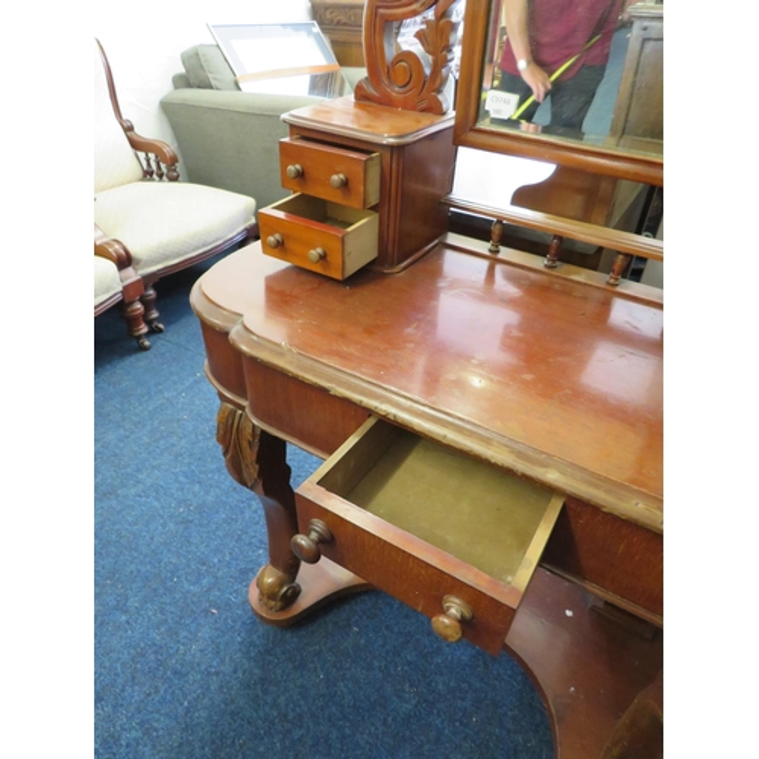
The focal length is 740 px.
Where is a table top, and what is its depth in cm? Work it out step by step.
Pixel: (475, 362)
Edge pixels: (207, 275), (662, 425)
Size in pixels = sqrt((662 - 207)**2 + (425 - 275)**2) = 479 px
Actual size ~ 77.5 cm
Distance from the camera = focal length * actual size / size in pixels = 740 * 77.5 / 479 = 119.7 cm
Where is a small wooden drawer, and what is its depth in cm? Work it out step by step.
Pixel: (427, 527)
Edge pixels: (311, 475), (530, 576)
Size in pixels = sqrt((530 - 311)**2 + (576 - 475)**2) = 241 px
Actual size ~ 36.2 cm
Distance from the camera = focal length * actual size / size in pixels = 740 * 36.2 / 241 = 111.2 cm
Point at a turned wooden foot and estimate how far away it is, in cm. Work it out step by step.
Pixel: (135, 322)
Edge pixels: (128, 301), (144, 349)
Size in pixels = sqrt((144 - 128)**2 + (349 - 301)**2) = 51 px
Actual size ~ 17.2 cm
Distance from the camera = focal length * actual size / size in pixels = 740 * 17.2 / 51 = 249.6 cm
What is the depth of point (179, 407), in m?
2.31
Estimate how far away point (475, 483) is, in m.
1.19
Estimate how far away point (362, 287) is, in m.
1.34
